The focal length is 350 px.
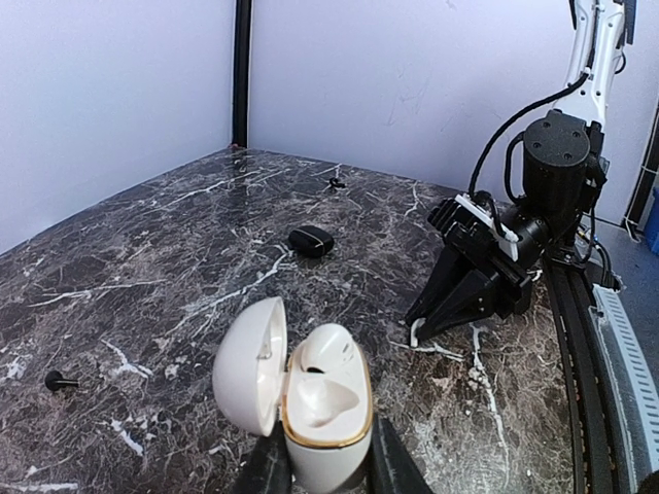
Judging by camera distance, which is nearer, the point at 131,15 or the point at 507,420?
the point at 507,420

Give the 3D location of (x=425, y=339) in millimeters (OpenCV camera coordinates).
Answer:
(96, 83, 309)

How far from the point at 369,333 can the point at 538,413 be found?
0.171m

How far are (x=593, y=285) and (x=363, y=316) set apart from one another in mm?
357

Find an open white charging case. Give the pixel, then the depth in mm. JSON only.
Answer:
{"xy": [328, 411], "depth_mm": 82}

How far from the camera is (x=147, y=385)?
9.59 inches

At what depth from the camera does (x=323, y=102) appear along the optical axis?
80.1cm

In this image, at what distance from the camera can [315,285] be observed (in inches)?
14.92

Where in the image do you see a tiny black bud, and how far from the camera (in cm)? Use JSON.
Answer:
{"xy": [60, 382], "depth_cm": 21.6}

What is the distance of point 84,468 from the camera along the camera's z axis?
0.170 metres

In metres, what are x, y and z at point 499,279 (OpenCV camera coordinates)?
(0.151, 0.026, 0.273)

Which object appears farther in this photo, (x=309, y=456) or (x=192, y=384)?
(x=192, y=384)

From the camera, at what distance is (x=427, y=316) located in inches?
12.02

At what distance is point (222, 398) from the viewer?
7.2cm

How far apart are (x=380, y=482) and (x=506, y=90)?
0.772m

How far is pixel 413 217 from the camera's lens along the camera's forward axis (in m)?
0.553

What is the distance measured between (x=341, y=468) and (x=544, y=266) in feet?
1.619

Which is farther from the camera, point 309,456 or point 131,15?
point 131,15

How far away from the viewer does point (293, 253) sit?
431mm
